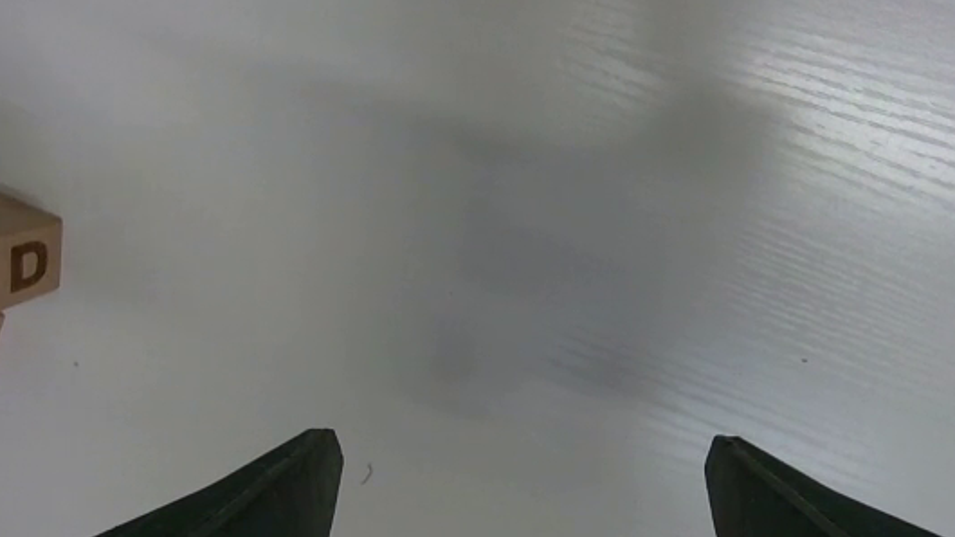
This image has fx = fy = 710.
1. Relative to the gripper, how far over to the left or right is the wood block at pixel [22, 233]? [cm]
17.1 cm left
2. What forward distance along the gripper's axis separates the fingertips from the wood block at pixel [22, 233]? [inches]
4.3 in
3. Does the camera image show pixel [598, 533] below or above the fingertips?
below
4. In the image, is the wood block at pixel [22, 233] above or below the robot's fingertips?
above
